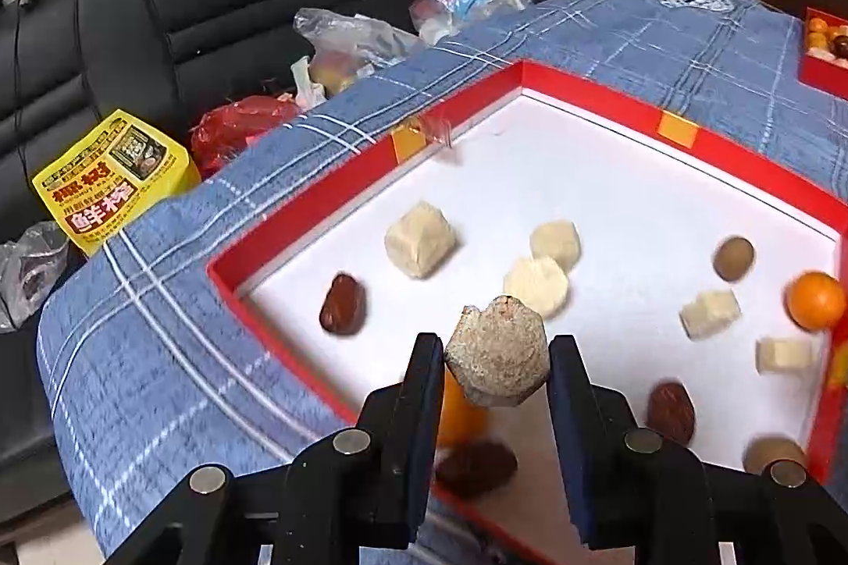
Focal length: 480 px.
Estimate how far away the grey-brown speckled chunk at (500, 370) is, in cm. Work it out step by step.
Actual size: about 2.4 cm
Endpoints: (486, 307), (509, 406)
Apparent size = sqrt((509 - 486)^2 + (406 - 307)^2) = 102 px
Depth = focal length * actual size / apparent size = 480 * 2.4 / 102 = 11.3 cm
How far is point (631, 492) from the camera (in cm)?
7.0
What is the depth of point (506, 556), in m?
0.138
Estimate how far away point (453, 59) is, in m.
0.379
